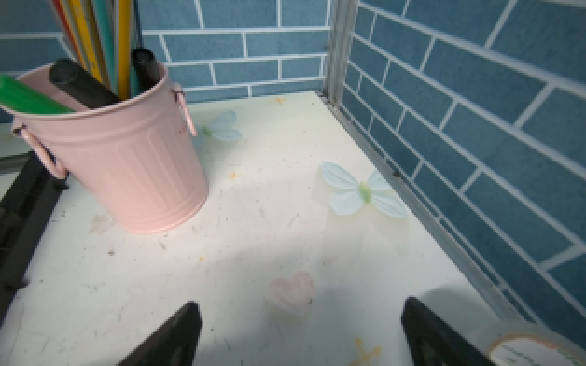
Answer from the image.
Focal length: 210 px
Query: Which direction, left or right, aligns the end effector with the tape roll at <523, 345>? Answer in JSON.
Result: {"value": "right"}
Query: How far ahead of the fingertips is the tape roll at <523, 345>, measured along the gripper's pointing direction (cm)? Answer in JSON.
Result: {"value_cm": 1.4}
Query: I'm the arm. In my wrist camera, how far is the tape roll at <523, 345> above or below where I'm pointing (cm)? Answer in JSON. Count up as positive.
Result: {"up_cm": -5.3}
